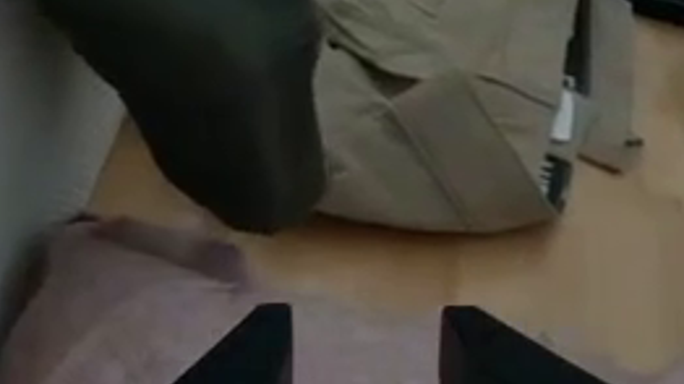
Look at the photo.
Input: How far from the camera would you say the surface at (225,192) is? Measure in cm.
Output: 29.9 centimetres
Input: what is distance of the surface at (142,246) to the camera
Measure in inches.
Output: 13.1 inches
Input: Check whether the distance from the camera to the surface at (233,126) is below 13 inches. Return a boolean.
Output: True
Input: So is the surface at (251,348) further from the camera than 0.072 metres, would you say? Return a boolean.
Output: True
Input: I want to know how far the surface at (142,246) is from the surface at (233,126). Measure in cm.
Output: 8.8 centimetres
